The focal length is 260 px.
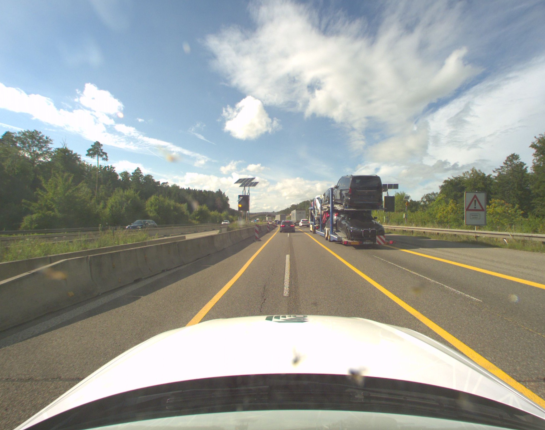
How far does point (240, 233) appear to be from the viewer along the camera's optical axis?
62.9 feet

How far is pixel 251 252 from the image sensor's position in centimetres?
1205

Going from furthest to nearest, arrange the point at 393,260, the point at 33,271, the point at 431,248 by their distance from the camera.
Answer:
the point at 431,248 > the point at 393,260 > the point at 33,271

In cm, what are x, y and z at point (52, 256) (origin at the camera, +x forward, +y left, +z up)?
(564, 465, -87)

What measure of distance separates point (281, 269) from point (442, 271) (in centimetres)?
454

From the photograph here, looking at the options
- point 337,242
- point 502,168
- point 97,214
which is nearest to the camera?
point 337,242

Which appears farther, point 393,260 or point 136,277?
point 393,260

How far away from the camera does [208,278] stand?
6.72m

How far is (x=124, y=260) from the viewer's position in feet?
21.4

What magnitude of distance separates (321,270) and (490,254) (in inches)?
304

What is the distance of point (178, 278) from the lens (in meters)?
6.88

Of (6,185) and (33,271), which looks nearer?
(33,271)

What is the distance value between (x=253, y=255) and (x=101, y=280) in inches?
241

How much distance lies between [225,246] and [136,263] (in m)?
7.06

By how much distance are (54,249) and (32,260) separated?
1.37 m

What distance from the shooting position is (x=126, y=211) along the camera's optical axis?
44.2 metres

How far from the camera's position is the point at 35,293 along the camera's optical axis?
443 centimetres

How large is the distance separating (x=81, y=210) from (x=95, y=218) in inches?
217

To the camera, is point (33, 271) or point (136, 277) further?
point (136, 277)

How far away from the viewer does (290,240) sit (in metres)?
18.6

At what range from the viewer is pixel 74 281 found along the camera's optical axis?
5135mm

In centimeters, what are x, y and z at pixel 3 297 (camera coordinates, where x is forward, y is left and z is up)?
(397, 399, -121)

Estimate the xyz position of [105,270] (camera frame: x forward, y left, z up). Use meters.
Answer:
(5.90, 3.72, -1.24)
